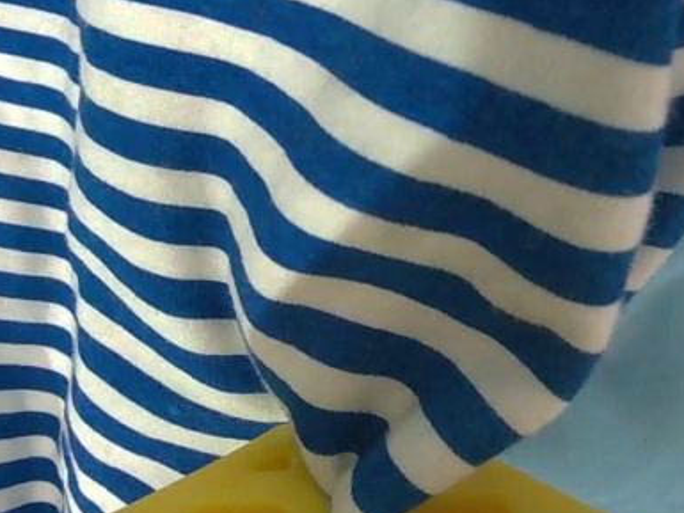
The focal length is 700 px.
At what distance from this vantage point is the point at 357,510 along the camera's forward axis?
6.9 centimetres

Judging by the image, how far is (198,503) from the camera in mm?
73

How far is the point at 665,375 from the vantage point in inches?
9.10

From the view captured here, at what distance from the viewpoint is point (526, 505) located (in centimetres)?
7.1

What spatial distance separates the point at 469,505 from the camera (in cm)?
7.4

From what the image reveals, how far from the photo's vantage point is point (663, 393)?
0.757 feet
